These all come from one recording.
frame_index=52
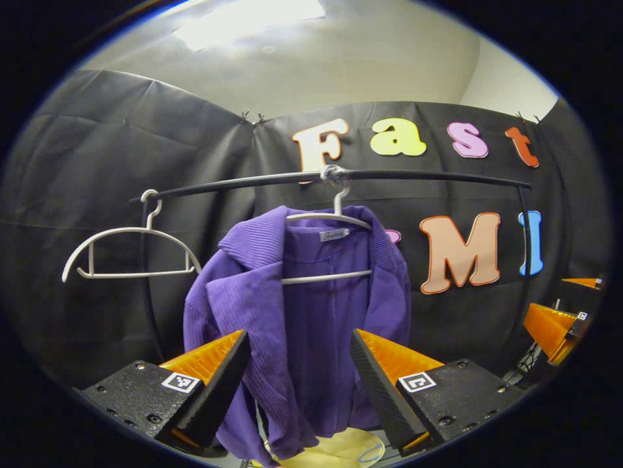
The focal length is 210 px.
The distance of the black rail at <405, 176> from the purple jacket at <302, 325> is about 0.306 m.
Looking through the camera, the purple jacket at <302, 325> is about 0.282 m away.
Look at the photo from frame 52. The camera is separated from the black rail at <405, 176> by 0.295 m.
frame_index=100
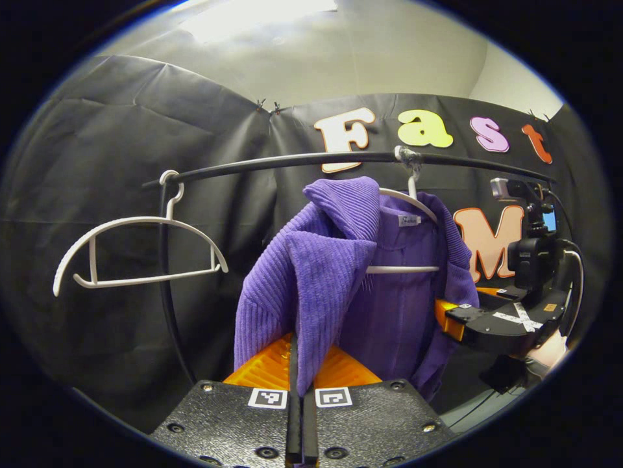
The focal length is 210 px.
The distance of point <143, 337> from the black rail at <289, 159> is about 0.563 m.
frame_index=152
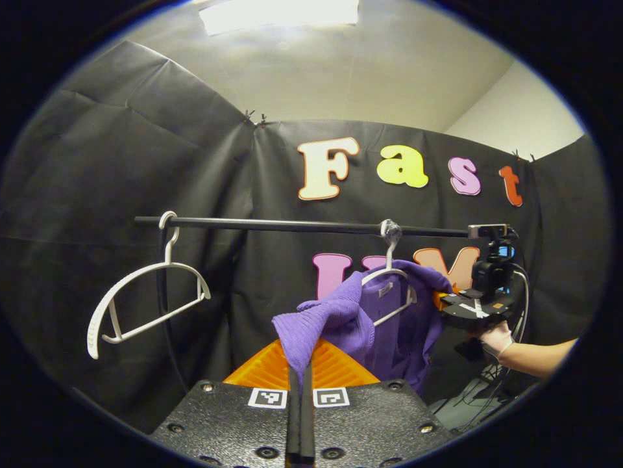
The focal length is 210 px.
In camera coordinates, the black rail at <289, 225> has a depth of 0.290 m.
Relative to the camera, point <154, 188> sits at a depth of 0.407 m.
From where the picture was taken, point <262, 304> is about 0.733 m away.
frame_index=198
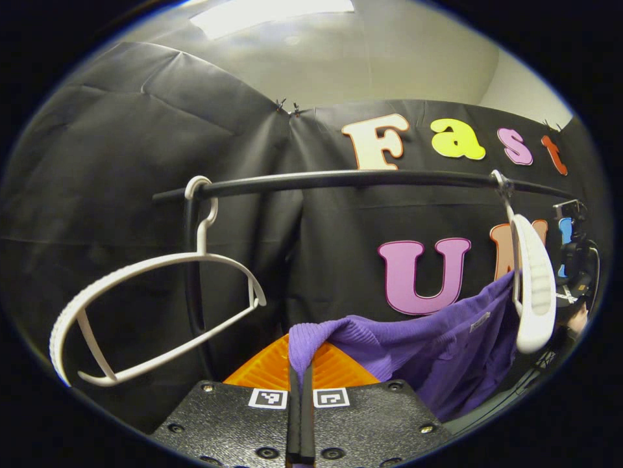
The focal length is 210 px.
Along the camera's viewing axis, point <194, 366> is 0.310 m out.
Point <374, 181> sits 0.177 m from the camera.
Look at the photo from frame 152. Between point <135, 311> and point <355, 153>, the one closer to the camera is point <135, 311>.
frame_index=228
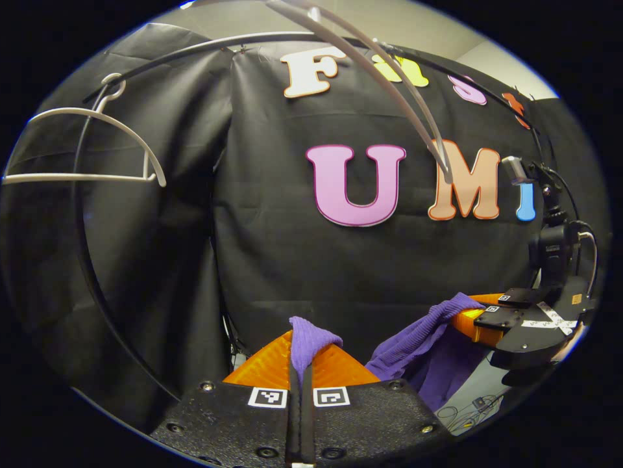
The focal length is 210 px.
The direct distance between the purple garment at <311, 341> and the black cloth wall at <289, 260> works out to 0.523 m.
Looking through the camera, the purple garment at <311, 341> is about 0.117 m away.
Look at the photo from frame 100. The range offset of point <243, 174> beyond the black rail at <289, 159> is 0.442 m.
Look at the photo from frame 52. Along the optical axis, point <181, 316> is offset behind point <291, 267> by 0.234 m.
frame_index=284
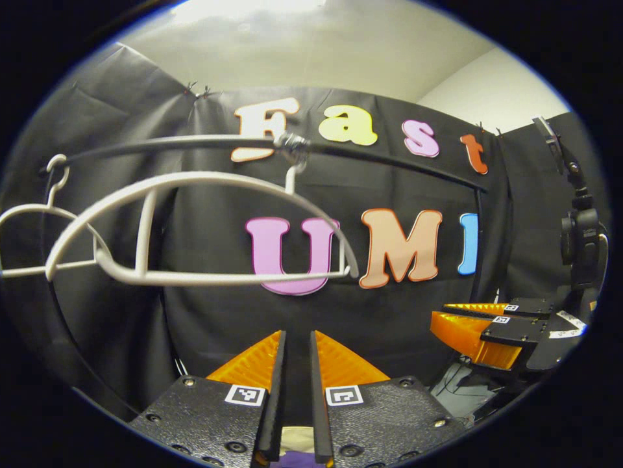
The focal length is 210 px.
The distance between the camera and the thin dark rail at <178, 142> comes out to 0.176 m.
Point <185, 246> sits 0.613 m from the camera.
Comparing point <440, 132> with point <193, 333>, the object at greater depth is point <440, 132>.
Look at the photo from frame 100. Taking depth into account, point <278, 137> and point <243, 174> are 0.360 m apart.
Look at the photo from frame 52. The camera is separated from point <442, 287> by 0.570 m.
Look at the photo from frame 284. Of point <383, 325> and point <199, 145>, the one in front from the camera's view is point <199, 145>.
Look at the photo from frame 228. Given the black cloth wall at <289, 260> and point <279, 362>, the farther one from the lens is the black cloth wall at <289, 260>.
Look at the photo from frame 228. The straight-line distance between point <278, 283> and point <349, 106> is 0.706 m.
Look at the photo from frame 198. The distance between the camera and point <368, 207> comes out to 0.674 m.
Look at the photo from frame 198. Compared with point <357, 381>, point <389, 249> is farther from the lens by 0.543 m.
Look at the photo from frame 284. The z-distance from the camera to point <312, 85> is 0.771 m.
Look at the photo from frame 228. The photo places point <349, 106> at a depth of 0.555 m.
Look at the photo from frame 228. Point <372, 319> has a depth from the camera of 0.637 m.
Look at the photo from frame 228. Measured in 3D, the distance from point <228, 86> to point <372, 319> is 1.131 m.
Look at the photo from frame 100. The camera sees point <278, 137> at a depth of 0.895 m.
